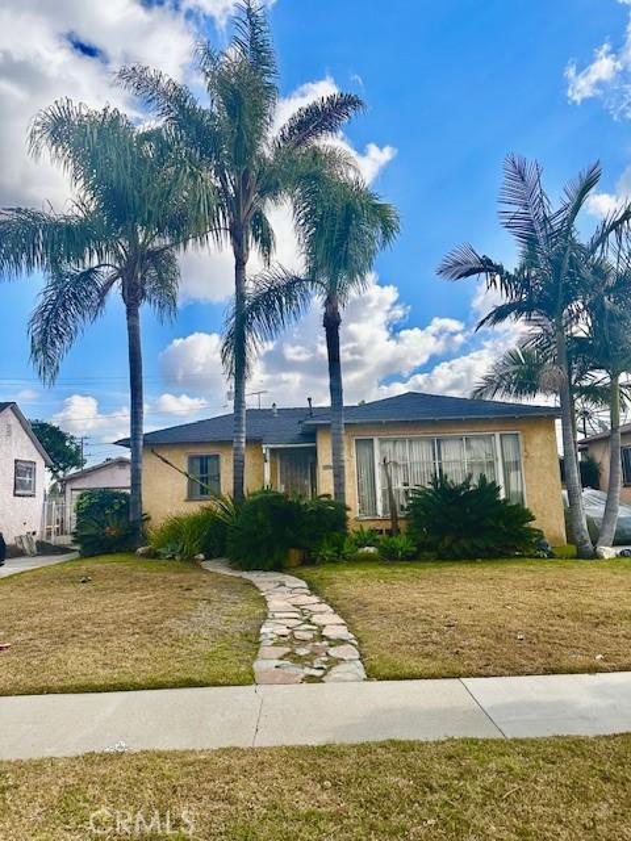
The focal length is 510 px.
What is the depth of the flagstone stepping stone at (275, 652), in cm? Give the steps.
Edge pixels: (258, 652), (290, 652)
Real size ≈ 30.5 cm
Apparent size = 290 − 258 = 32 px
Distance from the camera = focal length × real size ÷ apparent size = 510 × 30.5 ÷ 32 = 486.1 cm
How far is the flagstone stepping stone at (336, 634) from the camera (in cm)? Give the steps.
Edge pixels: (321, 633), (354, 635)
Real size ≈ 35.1 cm
Apparent size = √((354 − 321)² + (635 − 633)²) = 33 px
Distance from the camera = focal length × real size ÷ apparent size = 510 × 35.1 ÷ 33 = 542.5 cm
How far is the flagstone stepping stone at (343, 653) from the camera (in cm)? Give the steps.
Edge pixels: (328, 654), (358, 651)
Real size ≈ 28.8 cm
Apparent size = √((358 − 328)² + (654 − 651)²) = 30 px
Distance from the camera = focal length × real size ÷ apparent size = 510 × 28.8 ÷ 30 = 489.6 cm
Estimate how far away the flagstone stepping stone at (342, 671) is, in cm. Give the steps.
Edge pixels: (323, 678), (366, 676)
Real size ≈ 35.9 cm
Apparent size = √((366 − 323)² + (678 − 676)²) = 43 px
Distance from the camera = focal length × real size ÷ apparent size = 510 × 35.9 ÷ 43 = 425.8 cm
